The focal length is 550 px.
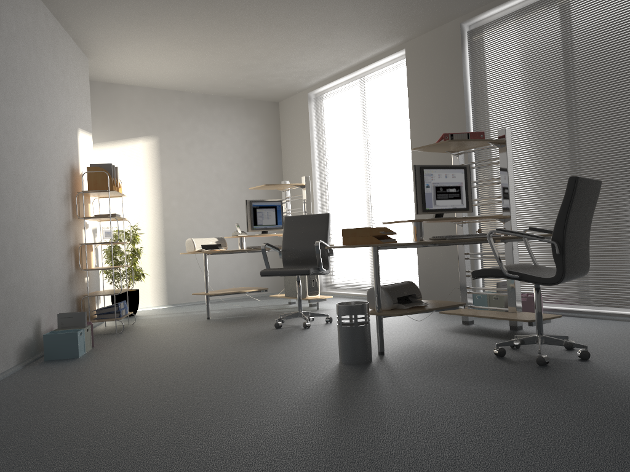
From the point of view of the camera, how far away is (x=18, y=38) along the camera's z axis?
4.16 metres

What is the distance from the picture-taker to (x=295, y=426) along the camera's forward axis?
7.51 feet

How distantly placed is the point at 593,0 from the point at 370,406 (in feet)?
13.1

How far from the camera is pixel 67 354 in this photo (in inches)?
161

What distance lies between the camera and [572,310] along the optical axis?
4740mm

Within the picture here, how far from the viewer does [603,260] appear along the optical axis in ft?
14.9

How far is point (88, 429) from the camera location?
239 cm

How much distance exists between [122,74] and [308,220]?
3303 mm

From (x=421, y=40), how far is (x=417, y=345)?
370 centimetres

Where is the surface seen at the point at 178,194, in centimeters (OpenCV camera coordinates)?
(-190, -57, 755)

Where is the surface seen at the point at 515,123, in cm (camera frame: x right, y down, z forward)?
(191, -107, 519)

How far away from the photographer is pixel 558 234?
301 centimetres

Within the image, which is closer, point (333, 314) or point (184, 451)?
point (184, 451)

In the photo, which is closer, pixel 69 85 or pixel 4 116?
pixel 4 116

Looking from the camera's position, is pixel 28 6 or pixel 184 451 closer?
pixel 184 451

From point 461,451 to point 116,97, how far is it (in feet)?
21.6

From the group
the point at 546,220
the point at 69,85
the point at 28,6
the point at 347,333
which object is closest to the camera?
the point at 347,333

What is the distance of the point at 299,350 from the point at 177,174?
4.41 metres

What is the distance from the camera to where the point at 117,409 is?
8.82 feet

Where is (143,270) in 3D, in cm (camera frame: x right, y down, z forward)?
(-227, 45, 724)

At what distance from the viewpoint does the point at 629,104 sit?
434 cm

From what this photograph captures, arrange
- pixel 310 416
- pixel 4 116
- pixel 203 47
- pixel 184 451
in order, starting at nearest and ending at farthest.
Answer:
pixel 184 451, pixel 310 416, pixel 4 116, pixel 203 47

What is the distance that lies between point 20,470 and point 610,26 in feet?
16.3
